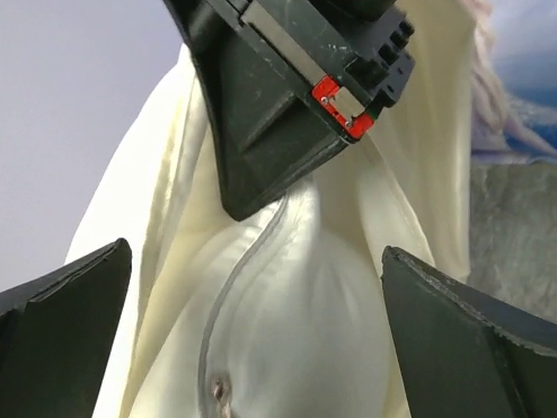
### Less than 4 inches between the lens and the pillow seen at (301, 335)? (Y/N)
N

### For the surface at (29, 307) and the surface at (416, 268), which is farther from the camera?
the surface at (416, 268)

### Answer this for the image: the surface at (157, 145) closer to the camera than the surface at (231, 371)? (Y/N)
N

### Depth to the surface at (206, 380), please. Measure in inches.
5.7 inches

